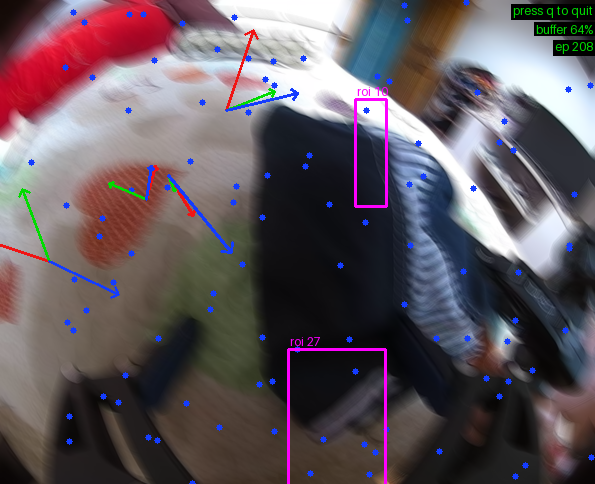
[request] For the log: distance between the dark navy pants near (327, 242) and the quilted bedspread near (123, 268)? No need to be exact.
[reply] 11 cm
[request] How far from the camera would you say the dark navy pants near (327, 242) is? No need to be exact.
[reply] 9 cm
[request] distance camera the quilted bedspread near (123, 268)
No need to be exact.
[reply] 10 cm
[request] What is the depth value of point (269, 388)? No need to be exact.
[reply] 9 cm
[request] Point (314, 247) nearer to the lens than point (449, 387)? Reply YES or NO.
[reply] NO
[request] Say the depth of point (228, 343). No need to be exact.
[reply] 10 cm
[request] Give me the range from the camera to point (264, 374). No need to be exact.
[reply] 9 cm
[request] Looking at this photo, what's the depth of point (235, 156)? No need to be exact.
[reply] 17 cm
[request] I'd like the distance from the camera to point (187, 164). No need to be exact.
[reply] 15 cm
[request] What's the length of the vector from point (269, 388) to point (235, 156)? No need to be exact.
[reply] 16 cm
